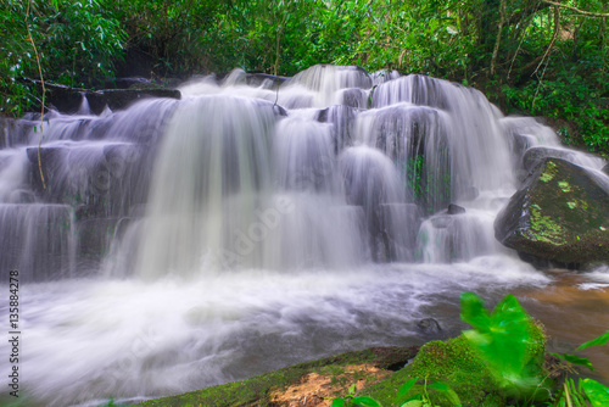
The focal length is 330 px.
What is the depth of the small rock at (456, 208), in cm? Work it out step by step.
Opposite edges: (447, 209), (465, 210)
Real span: about 30.5 cm
Apparent span = sqrt((465 - 447)^2 + (210 - 209)^2) = 18 px
Depth = focal length * real span / apparent span = 330 * 30.5 / 18 = 559.2 cm
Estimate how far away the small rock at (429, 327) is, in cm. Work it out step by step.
Opposite edges: (417, 326), (441, 326)
Real span: about 19.7 cm
Apparent span = 441 - 417 = 24 px
Depth = focal length * real span / apparent span = 330 * 19.7 / 24 = 270.9 cm
